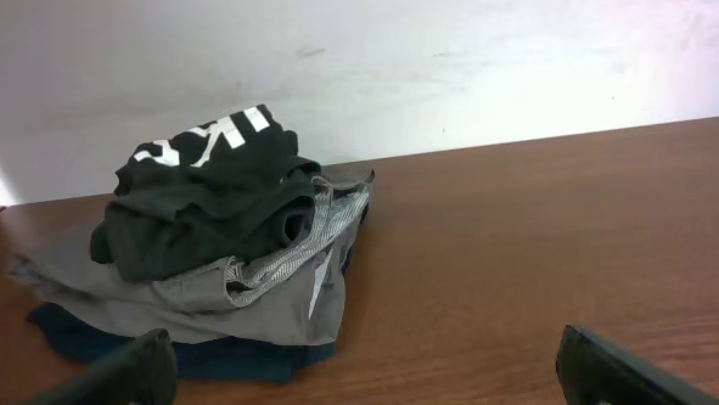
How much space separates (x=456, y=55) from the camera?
561 mm

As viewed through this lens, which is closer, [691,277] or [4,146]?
[691,277]

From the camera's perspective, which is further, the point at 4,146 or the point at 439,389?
the point at 4,146

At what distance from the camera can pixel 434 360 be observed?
0.288m

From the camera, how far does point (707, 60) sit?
22.61 inches

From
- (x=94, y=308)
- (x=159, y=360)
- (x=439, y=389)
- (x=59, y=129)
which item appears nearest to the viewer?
(x=159, y=360)

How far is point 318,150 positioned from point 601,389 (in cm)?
57.0

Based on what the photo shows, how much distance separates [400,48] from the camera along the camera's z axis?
554 millimetres

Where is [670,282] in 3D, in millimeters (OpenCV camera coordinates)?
(263, 68, 322)

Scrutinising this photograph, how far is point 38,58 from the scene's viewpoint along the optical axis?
1.792 ft

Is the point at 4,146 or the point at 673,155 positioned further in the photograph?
the point at 4,146

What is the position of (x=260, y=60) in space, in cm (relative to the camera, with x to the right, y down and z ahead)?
(-13.7, -19.8, 55.6)

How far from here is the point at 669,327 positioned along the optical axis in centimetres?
28.4

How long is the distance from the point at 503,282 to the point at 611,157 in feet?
1.040

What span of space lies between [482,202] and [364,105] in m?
0.233

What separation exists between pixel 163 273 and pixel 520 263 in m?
0.304

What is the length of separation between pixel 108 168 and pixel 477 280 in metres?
0.581

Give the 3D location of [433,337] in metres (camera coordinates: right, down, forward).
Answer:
(0.058, 0.106, 0.307)

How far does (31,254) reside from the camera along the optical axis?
0.336m

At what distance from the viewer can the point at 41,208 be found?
618 mm

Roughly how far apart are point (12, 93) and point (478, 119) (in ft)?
2.208

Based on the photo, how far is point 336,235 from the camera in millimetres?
361

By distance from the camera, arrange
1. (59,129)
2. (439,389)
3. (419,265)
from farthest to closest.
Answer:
(59,129) → (419,265) → (439,389)
